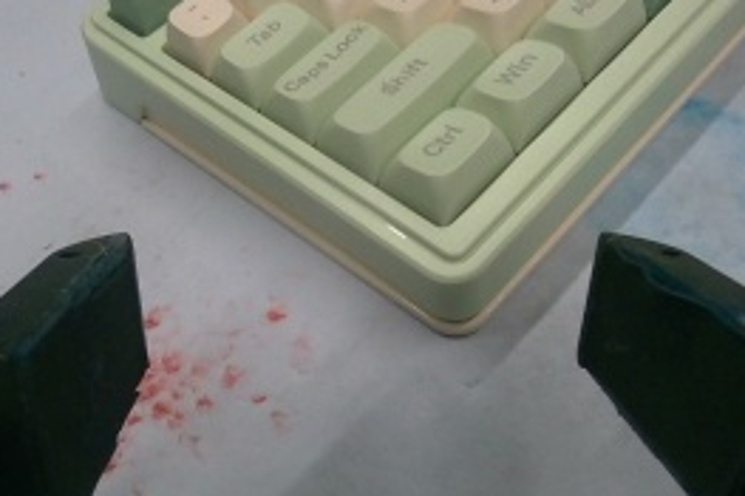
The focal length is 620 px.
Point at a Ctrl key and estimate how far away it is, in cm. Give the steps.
Pixel: (446, 157)
Edge pixels: (409, 202), (489, 122)
Size in the image = sqrt((489 - 409)**2 + (202 - 122)**2) = 113 px
True size ~ 2.2 cm
Depth = focal length * true size / size in the image = 620 * 2.2 / 113 = 12.1 cm
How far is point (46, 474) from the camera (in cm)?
7.3
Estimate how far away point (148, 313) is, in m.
0.154
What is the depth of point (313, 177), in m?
0.133
